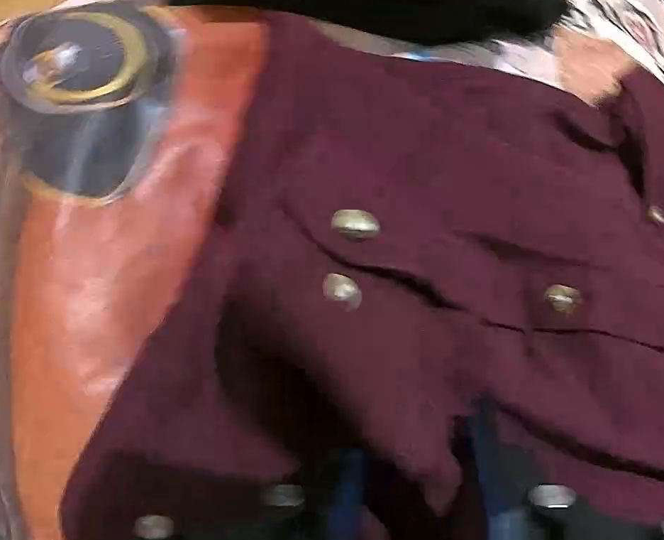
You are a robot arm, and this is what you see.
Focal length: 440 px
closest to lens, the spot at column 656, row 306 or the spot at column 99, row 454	the spot at column 99, row 454
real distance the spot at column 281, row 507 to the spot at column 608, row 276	158 mm
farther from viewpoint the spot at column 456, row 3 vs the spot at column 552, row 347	the spot at column 456, row 3
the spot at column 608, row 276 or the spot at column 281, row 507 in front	the spot at column 281, row 507
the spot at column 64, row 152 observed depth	157 mm
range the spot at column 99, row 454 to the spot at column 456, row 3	291 mm
